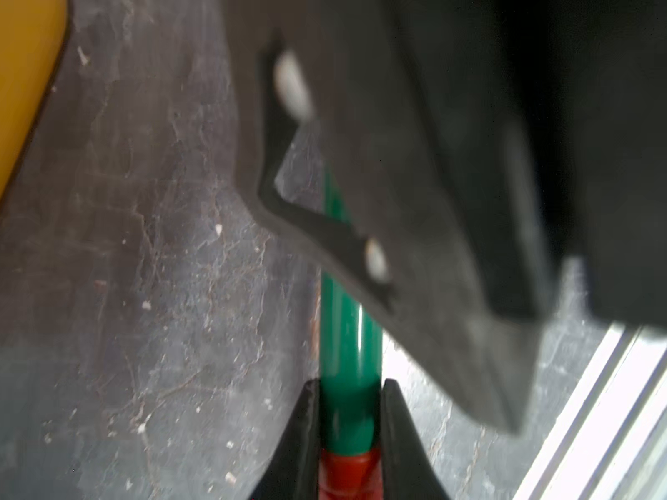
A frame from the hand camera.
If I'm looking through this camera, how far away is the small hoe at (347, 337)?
0.083 m.

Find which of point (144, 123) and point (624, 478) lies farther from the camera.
Point (624, 478).

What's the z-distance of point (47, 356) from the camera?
0.154 m.

